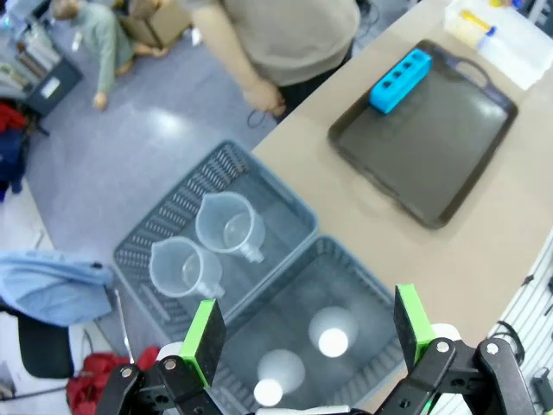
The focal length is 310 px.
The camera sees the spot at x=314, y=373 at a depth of 20 in.
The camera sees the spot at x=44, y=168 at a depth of 76 in.
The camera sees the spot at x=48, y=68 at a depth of 71 in.
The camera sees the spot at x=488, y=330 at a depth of 19 in.
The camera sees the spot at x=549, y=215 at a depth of 20 in.
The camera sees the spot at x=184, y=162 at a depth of 67 in.
